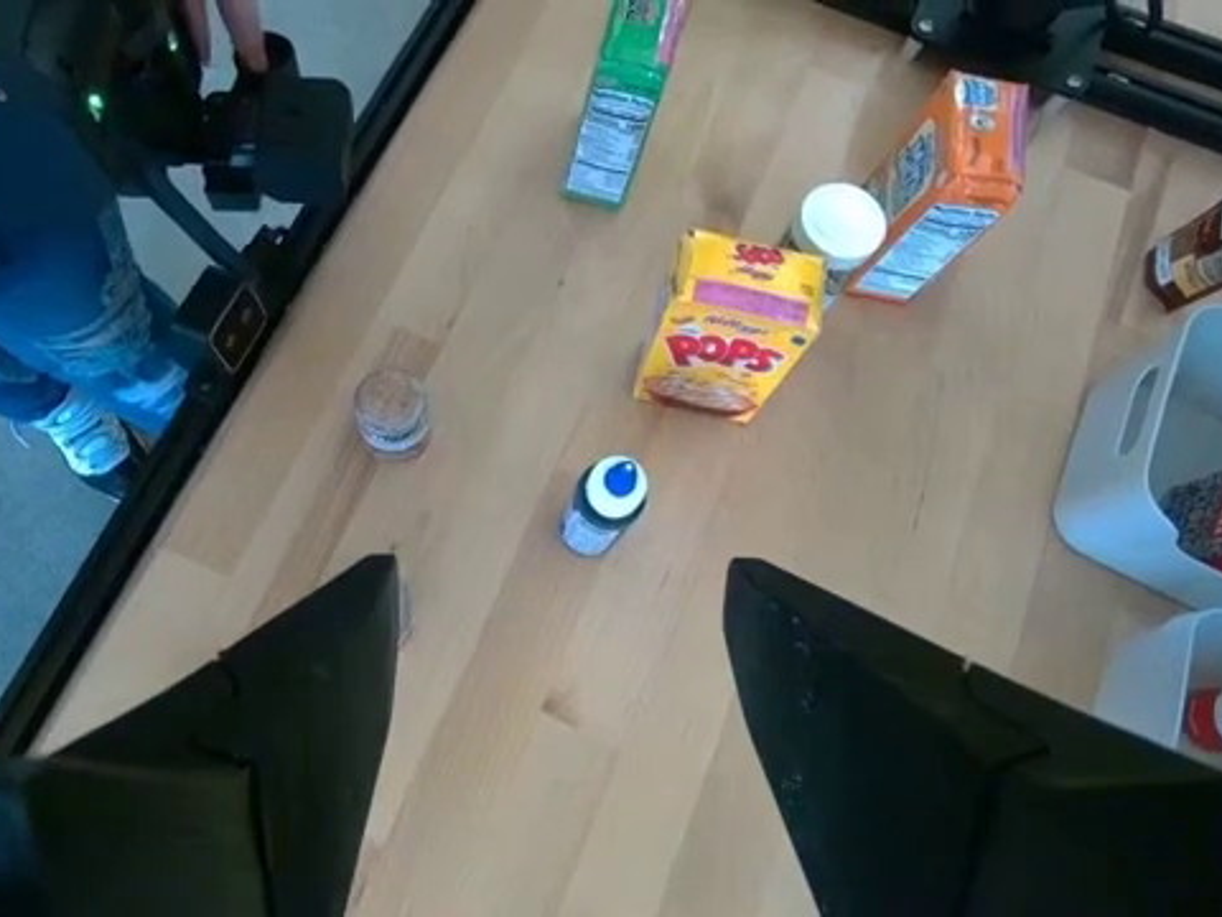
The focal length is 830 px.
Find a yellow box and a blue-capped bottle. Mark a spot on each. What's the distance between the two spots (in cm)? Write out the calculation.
Yellow box: pixel (731, 324), depth ≈ 40.3 cm
Blue-capped bottle: pixel (604, 500), depth ≈ 38.6 cm
Difference in the image plane ≈ 10.7 cm
Depth difference = 40.3 − 38.6 = 1.7 cm
Total distance = √(difference in the image plane² + depth difference²) = √(10.7² + 1.7²) = 10.8 cm
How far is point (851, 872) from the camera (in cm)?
7.7
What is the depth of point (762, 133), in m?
0.567
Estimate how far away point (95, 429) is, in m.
1.215
